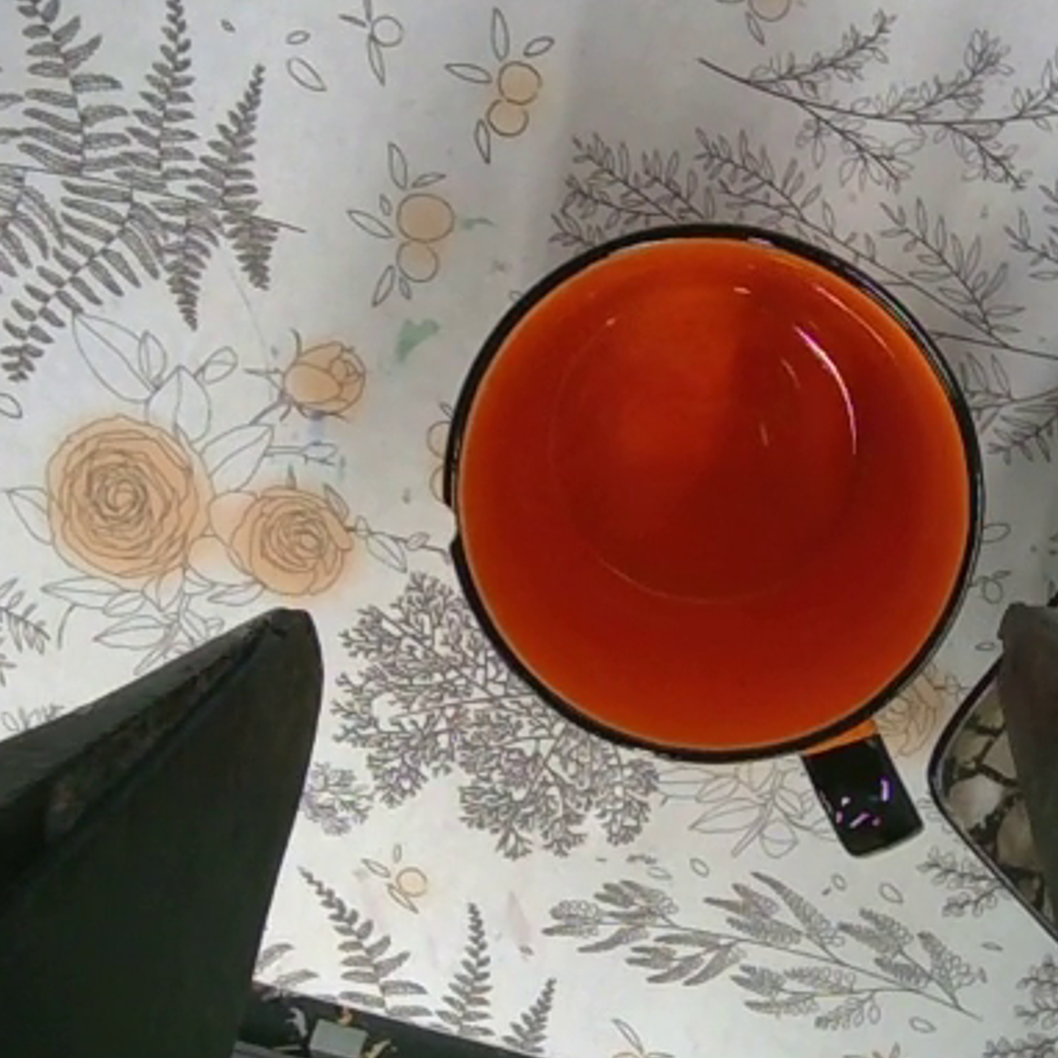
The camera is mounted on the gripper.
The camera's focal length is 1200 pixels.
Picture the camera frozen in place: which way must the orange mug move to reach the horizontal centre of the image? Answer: left
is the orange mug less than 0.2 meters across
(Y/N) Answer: Y
